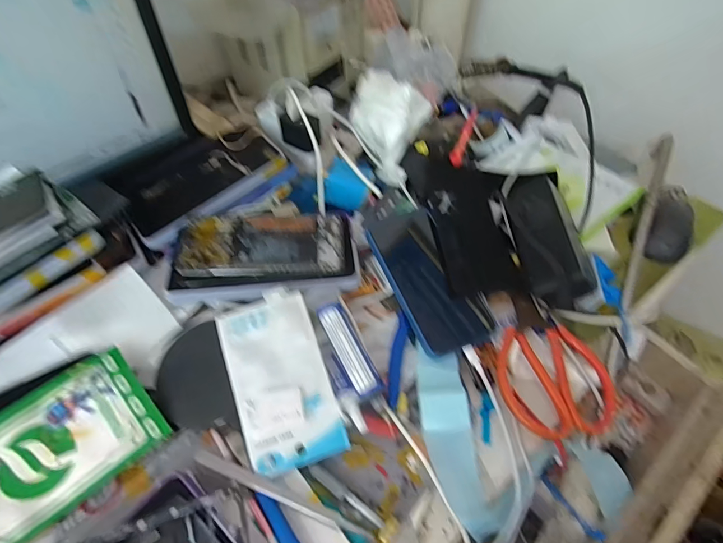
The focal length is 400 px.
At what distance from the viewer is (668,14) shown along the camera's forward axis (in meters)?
0.611

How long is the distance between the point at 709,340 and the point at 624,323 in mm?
554

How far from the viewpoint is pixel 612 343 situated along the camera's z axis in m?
0.395

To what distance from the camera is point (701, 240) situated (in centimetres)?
48.7

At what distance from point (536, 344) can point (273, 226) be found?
0.991 feet

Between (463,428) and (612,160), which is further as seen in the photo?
(612,160)

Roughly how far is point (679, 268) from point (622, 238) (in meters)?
0.067

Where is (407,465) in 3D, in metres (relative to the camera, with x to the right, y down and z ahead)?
(0.039, 0.165, 0.338)

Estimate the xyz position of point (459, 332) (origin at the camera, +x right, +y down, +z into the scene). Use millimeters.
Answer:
(98, 61, 397)

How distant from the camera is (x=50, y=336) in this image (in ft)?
1.212

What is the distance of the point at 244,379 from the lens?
0.340 m

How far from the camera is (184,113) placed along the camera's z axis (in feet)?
1.539

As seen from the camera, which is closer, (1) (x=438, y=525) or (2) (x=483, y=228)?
(1) (x=438, y=525)

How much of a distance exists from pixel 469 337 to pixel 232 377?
0.227m

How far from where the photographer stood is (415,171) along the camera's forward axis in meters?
0.509

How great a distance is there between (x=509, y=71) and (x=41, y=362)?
64.0 cm

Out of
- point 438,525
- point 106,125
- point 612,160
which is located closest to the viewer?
point 438,525

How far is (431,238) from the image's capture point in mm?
433

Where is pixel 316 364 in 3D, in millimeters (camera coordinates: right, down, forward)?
(-39, 81, 345)

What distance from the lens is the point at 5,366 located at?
0.361 meters

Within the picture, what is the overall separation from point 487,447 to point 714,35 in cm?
67.9

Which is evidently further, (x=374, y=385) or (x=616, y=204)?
(x=616, y=204)

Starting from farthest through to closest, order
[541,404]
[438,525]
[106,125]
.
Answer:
[106,125]
[541,404]
[438,525]
